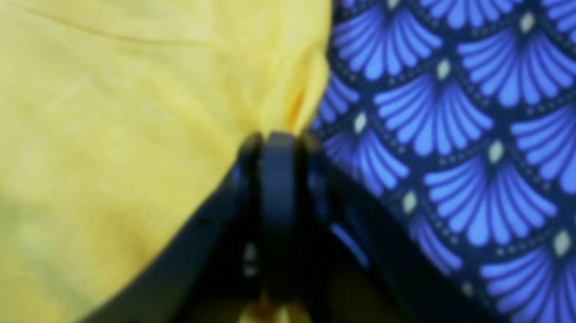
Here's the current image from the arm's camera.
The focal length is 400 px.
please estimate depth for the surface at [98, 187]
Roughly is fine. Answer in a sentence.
Its depth is about 13 centimetres.
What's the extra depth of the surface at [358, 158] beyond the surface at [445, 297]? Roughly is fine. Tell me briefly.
5 centimetres, approximately.
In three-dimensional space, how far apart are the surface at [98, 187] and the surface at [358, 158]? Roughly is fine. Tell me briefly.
Best guess: 8 centimetres.
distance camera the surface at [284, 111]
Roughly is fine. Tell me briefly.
Looks like 12 centimetres.
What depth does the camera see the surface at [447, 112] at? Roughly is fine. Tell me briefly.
11 centimetres, roughly.
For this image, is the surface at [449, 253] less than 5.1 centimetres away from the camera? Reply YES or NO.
NO
